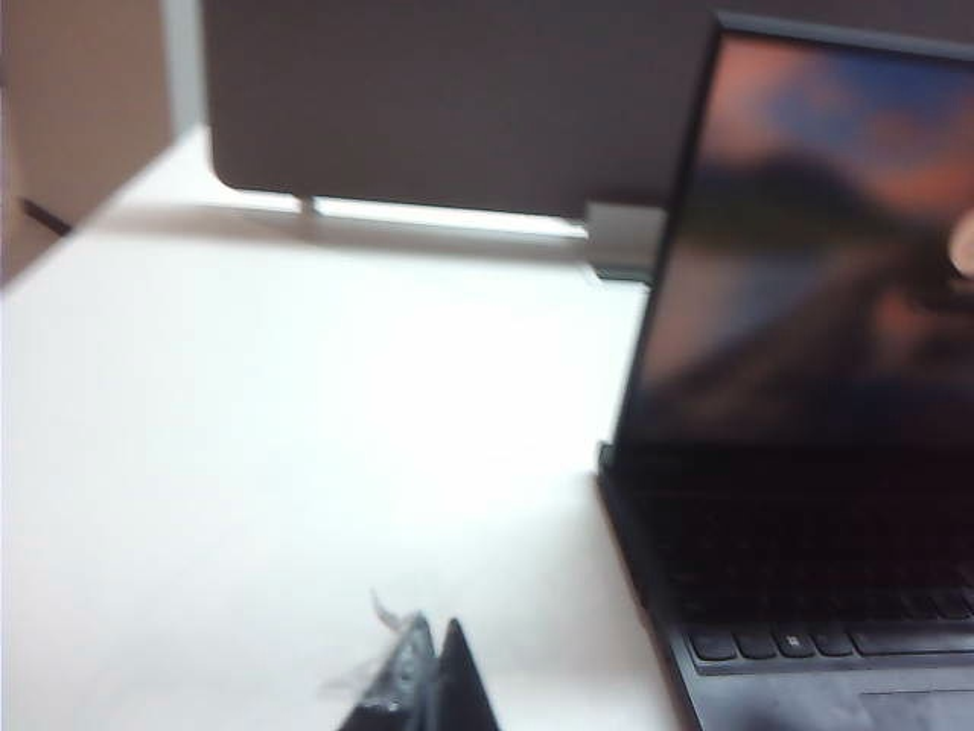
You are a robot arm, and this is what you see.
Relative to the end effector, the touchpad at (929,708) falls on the right.
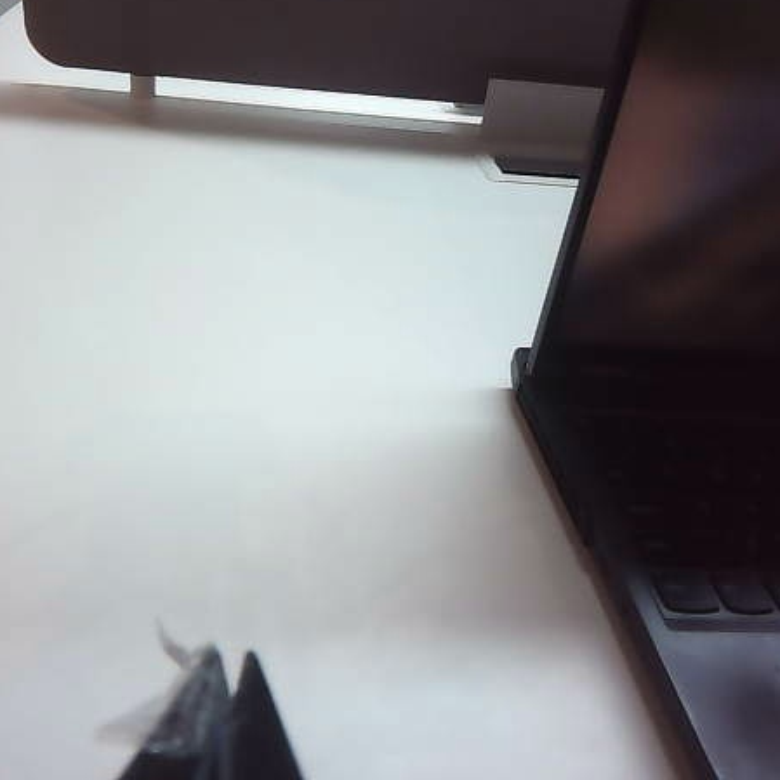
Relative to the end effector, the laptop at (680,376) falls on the right.
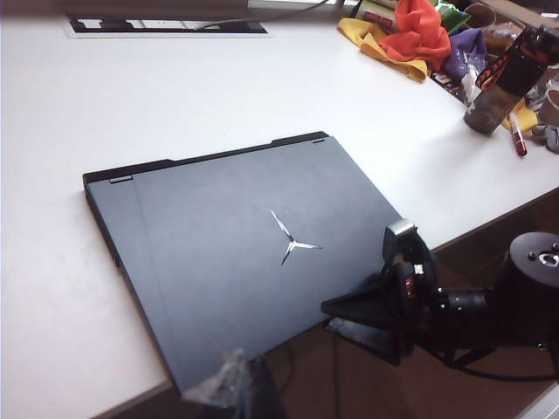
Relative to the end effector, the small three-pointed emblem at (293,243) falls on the right.
